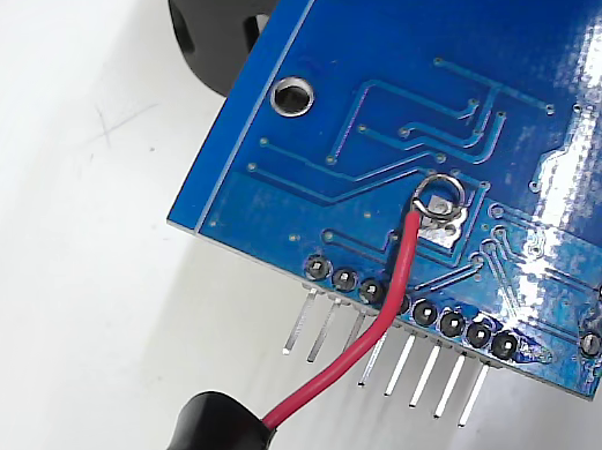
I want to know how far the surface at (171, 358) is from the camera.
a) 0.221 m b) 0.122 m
a) 0.221 m

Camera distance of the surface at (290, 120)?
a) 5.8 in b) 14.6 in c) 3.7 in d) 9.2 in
a) 5.8 in

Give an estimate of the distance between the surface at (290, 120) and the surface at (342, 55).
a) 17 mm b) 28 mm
a) 17 mm

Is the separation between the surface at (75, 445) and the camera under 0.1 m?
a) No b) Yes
a) No

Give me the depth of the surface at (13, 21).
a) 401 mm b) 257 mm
b) 257 mm

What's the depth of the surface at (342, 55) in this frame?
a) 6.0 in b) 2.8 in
a) 6.0 in

